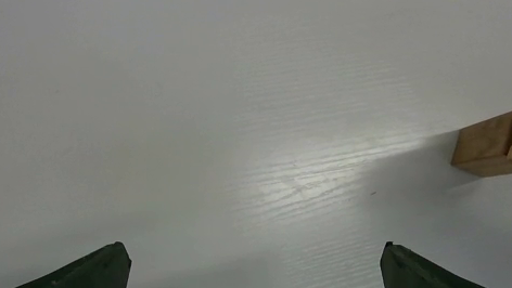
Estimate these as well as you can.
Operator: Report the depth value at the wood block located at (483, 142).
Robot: The wood block located at (483, 142) appears at a camera distance of 28.2 cm.
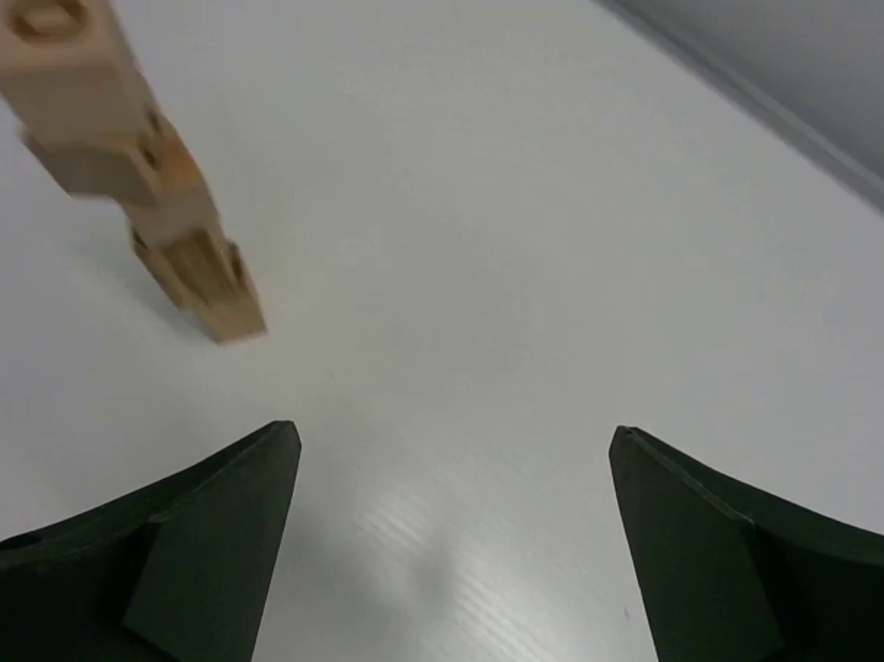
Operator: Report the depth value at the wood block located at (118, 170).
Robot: The wood block located at (118, 170) appears at a camera distance of 17.1 cm.
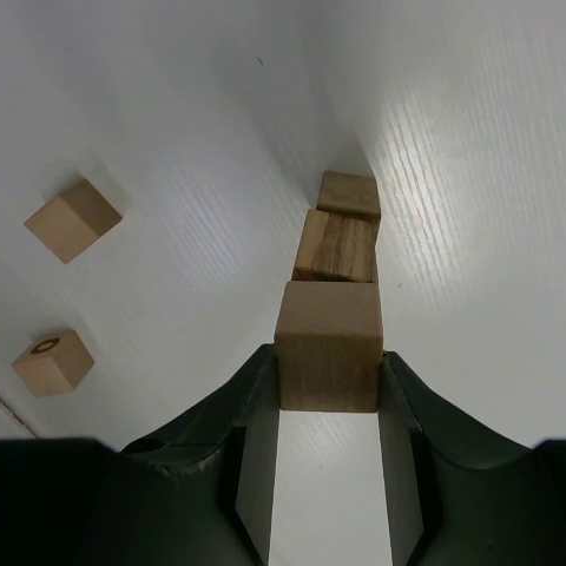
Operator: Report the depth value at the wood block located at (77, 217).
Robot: The wood block located at (77, 217) appears at a camera distance of 24.3 cm.
